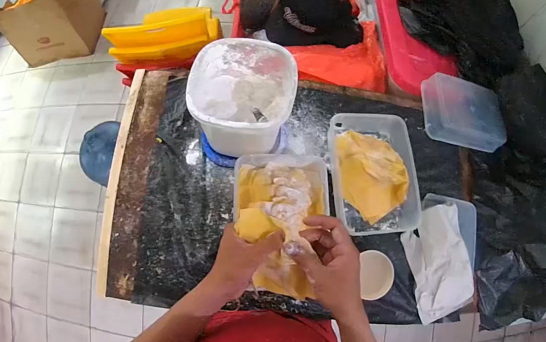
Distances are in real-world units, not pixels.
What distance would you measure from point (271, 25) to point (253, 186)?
56.5cm

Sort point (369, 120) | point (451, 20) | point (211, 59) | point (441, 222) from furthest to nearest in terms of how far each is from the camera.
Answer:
point (451, 20), point (369, 120), point (441, 222), point (211, 59)

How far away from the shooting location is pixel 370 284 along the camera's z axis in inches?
21.94

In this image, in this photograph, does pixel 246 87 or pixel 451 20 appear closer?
pixel 246 87

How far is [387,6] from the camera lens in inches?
30.89

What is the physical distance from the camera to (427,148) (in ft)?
2.231

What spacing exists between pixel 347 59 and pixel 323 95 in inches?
8.99

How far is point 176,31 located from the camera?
0.765m

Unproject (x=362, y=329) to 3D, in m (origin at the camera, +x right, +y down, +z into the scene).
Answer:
(0.115, 0.200, 0.351)

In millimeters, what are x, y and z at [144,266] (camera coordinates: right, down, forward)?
(-252, 182, 555)

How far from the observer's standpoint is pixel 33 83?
158.9 centimetres

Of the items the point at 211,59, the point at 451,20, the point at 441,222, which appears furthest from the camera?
the point at 451,20

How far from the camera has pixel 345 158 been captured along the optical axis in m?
0.620

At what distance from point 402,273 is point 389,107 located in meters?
0.377

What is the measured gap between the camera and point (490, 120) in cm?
64.4

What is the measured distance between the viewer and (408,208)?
1.956ft

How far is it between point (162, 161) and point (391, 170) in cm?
47.2

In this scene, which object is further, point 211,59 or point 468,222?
point 468,222

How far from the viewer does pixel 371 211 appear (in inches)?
23.95

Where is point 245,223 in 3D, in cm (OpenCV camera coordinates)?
(-3.4, 6.6, 38.7)

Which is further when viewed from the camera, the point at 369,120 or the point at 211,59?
the point at 369,120

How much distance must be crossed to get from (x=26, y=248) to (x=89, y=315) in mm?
554

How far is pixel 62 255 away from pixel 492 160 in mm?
1838
